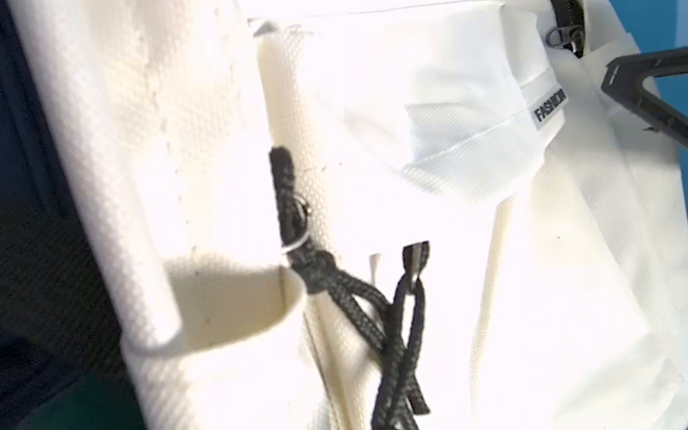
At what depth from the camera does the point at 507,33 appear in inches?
9.70

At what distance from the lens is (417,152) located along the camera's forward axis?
0.159 meters

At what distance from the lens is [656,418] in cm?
27.2

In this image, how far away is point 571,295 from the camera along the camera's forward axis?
0.224 meters

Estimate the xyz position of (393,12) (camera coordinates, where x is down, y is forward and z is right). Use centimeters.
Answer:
(-6.3, 16.2, 1.5)

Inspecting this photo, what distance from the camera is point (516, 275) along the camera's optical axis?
0.201m

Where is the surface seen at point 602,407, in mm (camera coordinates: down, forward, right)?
(95, 296, 133)

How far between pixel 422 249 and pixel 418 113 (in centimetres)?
4.5

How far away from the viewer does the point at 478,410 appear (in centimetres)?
17.6

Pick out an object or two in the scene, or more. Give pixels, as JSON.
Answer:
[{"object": "black cords", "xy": [394, 333]}]

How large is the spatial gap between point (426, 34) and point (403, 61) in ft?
0.080

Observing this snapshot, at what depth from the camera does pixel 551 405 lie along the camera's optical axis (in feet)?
0.715

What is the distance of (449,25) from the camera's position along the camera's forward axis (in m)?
0.196
